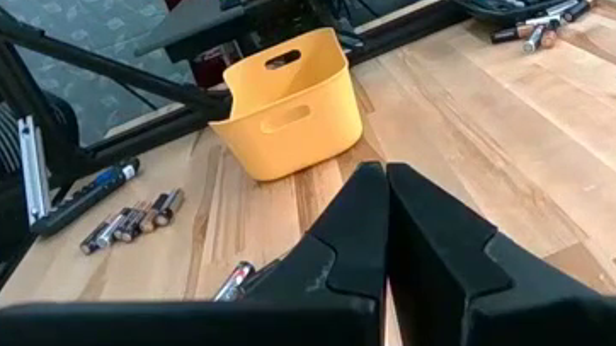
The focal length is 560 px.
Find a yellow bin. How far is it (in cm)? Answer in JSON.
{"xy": [291, 125], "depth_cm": 51.1}
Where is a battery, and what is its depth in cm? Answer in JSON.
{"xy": [244, 271], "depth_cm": 40.5}
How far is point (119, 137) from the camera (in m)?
0.808
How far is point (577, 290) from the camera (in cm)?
6.1
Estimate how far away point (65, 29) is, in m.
2.229
